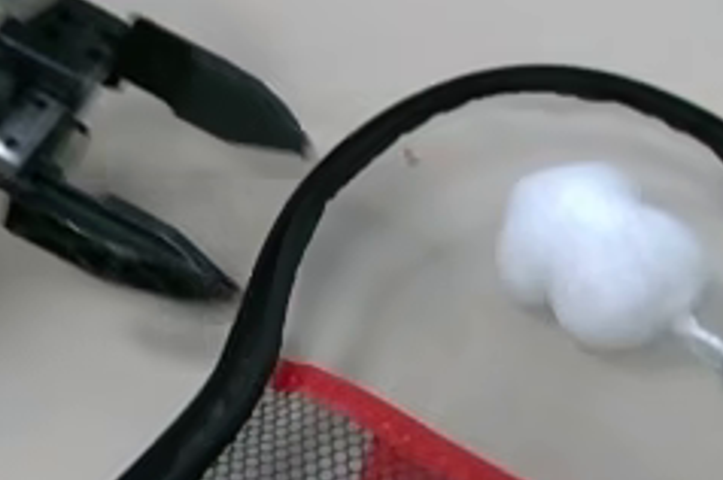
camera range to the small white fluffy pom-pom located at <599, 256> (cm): 35
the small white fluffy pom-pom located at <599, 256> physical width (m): 0.04
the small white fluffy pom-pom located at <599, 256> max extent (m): 0.06
